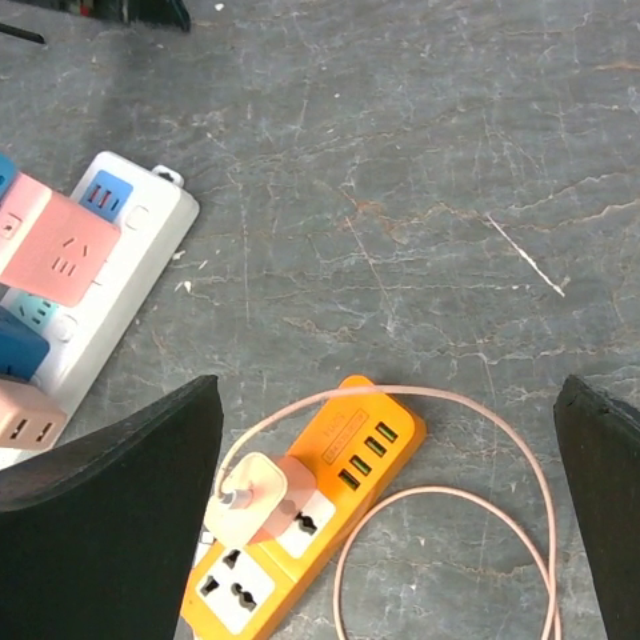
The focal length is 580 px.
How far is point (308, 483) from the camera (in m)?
0.293
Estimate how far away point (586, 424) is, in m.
0.126
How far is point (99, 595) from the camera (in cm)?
8.7
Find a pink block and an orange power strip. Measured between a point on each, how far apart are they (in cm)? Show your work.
Pink block: at (42, 247), depth ~ 32.3 cm
Orange power strip: at (356, 446), depth ~ 30.2 cm
Gap in the image plane ~ 20.9 cm
Depth gap = 32.3 - 30.2 = 2.1 cm
Total distance = sqrt(gap in the image plane**2 + depth gap**2) = sqrt(20.9**2 + 2.1**2) = 21.0 cm
